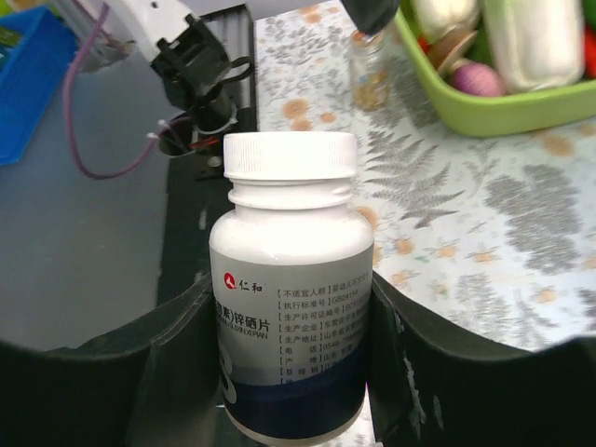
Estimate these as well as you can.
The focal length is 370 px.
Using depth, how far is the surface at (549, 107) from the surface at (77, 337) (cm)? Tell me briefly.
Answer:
The distance is about 57.4 cm.
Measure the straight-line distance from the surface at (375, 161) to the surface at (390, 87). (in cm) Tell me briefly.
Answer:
Close to 13.4 cm.
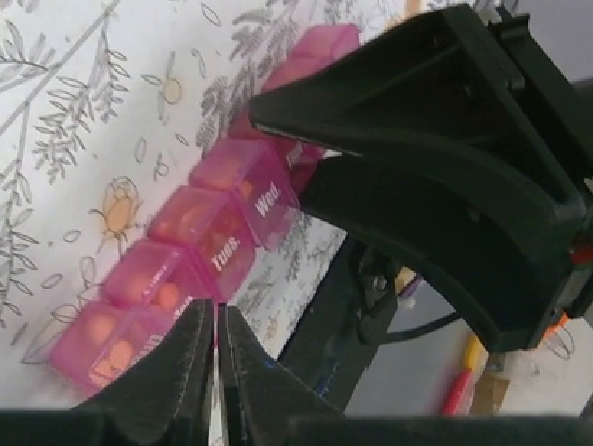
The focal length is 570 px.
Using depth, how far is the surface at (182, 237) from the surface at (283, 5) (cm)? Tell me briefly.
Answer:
The distance is about 12.3 cm.
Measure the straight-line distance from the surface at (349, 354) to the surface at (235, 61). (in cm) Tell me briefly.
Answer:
Close to 24.8 cm.
